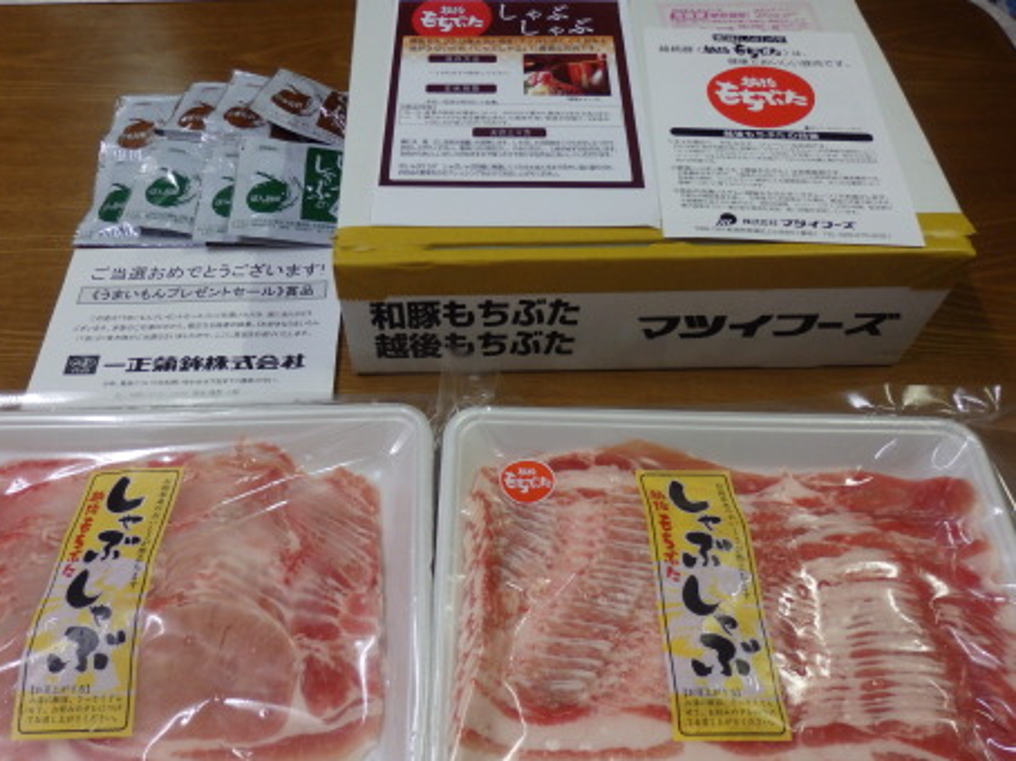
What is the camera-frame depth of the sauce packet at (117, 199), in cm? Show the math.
Edge pixels: (120, 149), (120, 247)
Physical size parallel to the image plane ≈ 6.7 cm
Size in the image = 247 − 149 = 98 px
Focal length ≈ 810 px
Distance from the camera = focal length × physical size ÷ size in the image = 810 × 6.7 ÷ 98 = 55.4 cm
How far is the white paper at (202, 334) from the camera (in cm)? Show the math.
Edge pixels: (48, 324), (339, 324)
Physical size parallel to the image plane ≈ 18.0 cm
Size in the image = 339 − 48 = 291 px
Distance from the camera = focal length × physical size ÷ size in the image = 810 × 18.0 ÷ 291 = 50.1 cm
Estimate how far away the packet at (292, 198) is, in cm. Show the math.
Edge pixels: (233, 192), (340, 192)
Physical size parallel to the image plane ≈ 7.1 cm
Size in the image = 340 − 233 = 107 px
Distance from the camera = focal length × physical size ÷ size in the image = 810 × 7.1 ÷ 107 = 53.7 cm
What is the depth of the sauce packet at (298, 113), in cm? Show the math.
Edge pixels: (252, 101), (344, 138)
Physical size parallel to the image plane ≈ 7.0 cm
Size in the image = √((344 − 252)² + (138 − 101)²) = 99 px
Distance from the camera = focal length × physical size ÷ size in the image = 810 × 7.0 ÷ 99 = 57.3 cm
